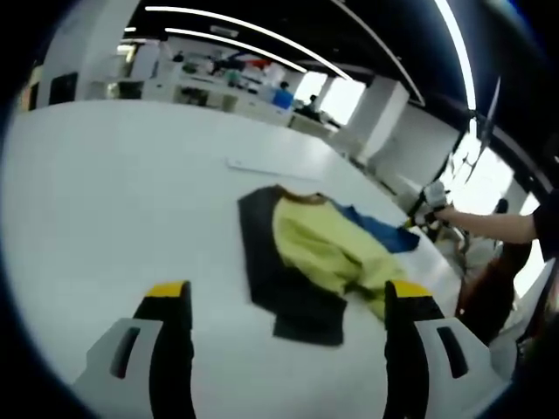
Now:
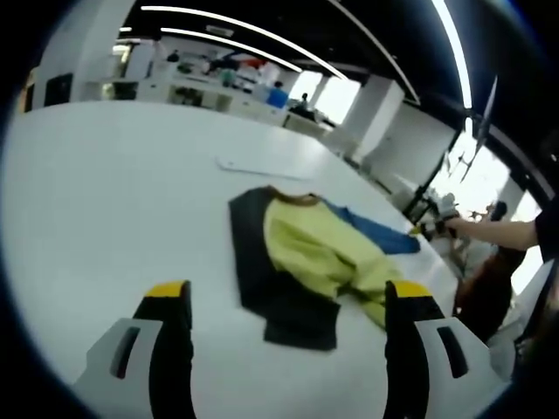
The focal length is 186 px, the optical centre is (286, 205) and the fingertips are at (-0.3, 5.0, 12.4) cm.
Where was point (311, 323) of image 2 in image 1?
[319, 318]
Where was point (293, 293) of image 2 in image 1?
[303, 289]
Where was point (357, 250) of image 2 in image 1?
[363, 248]
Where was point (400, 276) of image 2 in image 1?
[405, 275]
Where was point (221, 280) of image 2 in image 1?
[230, 277]
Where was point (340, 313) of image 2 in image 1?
[346, 310]
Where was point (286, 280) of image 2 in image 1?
[295, 276]
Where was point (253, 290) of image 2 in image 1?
[263, 286]
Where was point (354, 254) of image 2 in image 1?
[359, 252]
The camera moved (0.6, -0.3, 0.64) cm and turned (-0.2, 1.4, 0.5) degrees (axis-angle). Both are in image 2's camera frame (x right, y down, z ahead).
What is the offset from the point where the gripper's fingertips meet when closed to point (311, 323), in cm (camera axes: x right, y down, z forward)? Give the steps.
Same point in image 1: (319, 318)
Lens distortion: too large to triangulate
Depth by eye ≈ 17.8 cm
Right of the camera ≈ 2.8 cm
Down from the camera ≈ 13.4 cm
Offset = (right, down, depth) - fingertips = (2.8, 13.4, 17.8) - (-0.3, 5.0, 12.4) = (3.1, 8.4, 5.4) cm
Would the fingertips close on that exact spot? no
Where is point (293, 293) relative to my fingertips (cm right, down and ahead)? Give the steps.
Same point in image 1: (303, 289)
Lens distortion: small
With the camera's turn undone = (303, 289) rotated by (0.2, -1.4, -0.5) degrees = (299, 288)
Parallax in x = 299 - 293 = 6 px, too small to triangulate
Depth by eye ≈ 20.2 cm
Right of the camera ≈ 0.8 cm
Down from the camera ≈ 10.5 cm
Offset = (right, down, depth) - fingertips = (0.8, 10.5, 20.2) - (-0.3, 5.0, 12.4) = (1.1, 5.5, 7.8) cm
Would the fingertips close on that exact spot? no
